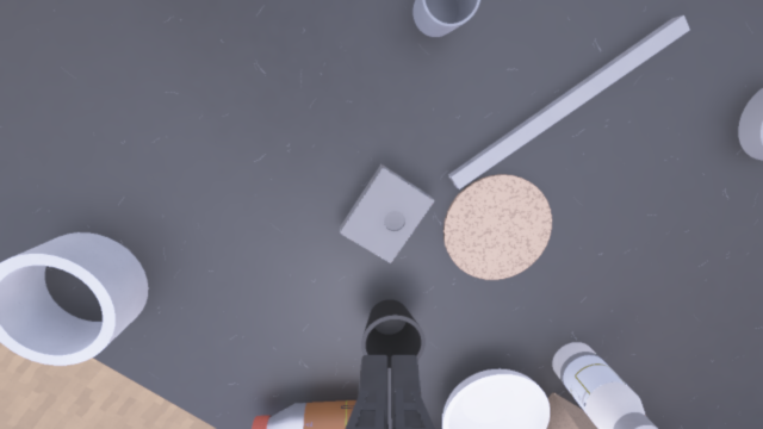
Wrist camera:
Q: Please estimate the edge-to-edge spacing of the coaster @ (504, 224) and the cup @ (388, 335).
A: 6.1 cm.
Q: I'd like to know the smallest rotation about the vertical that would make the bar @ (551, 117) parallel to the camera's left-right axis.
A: 35 degrees.
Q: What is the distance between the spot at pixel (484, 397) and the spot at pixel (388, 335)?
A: 12.6 cm.
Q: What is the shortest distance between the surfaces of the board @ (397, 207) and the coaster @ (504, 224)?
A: 2.1 cm.
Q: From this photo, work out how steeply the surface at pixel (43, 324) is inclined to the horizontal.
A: 90 degrees.
